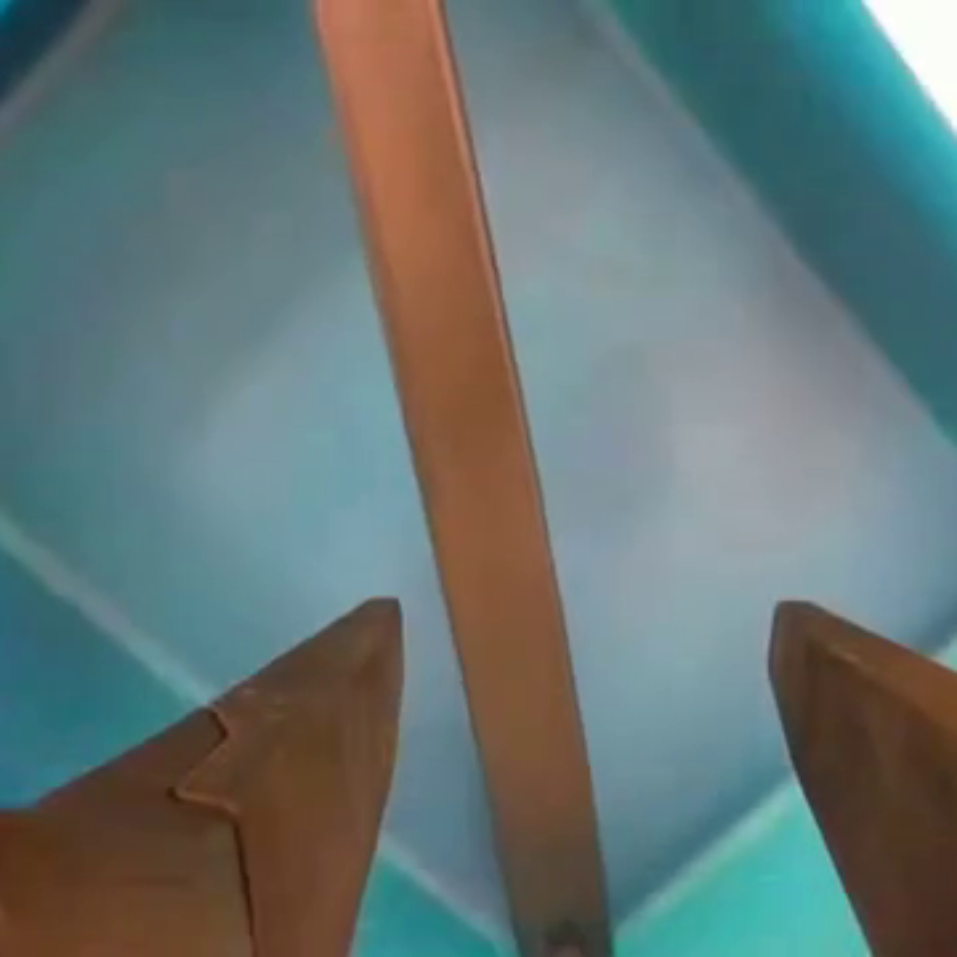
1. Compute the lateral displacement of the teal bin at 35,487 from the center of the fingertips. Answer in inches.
From here, 4.5 inches to the left.
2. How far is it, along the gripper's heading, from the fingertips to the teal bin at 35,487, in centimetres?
7.9 centimetres along the approach axis.
